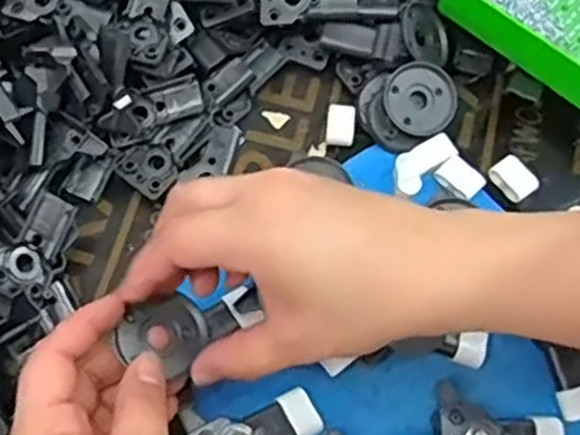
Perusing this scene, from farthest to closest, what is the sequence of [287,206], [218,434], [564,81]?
1. [564,81]
2. [218,434]
3. [287,206]

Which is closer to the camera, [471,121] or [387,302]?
[387,302]

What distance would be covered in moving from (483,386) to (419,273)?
0.14 m

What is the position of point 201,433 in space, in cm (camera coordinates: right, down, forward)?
(-4.3, 10.5, 36.5)

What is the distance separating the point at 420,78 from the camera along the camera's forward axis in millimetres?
450

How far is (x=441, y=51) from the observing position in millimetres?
471

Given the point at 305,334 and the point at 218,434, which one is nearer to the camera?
the point at 305,334

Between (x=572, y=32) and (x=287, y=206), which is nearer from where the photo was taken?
(x=287, y=206)

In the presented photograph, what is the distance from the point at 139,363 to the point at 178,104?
18.2cm

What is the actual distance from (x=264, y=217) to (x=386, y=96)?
19.6 cm

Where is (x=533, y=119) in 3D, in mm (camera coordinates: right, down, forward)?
(150, -61, 473)

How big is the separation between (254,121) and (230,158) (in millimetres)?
30

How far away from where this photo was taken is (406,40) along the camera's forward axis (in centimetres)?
45.1

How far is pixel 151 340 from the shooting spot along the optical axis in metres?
0.33

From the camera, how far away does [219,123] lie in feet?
1.51

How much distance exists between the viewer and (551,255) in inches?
11.55

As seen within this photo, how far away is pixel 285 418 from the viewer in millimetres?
381

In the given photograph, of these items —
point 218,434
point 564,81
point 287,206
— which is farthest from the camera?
point 564,81

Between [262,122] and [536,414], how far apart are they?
22.7cm

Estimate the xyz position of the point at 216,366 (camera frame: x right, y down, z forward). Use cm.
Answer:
(-3.1, 6.2, 31.3)

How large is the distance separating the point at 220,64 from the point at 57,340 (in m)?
0.23

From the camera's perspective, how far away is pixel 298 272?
0.28 m

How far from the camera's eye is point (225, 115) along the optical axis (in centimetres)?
46.0
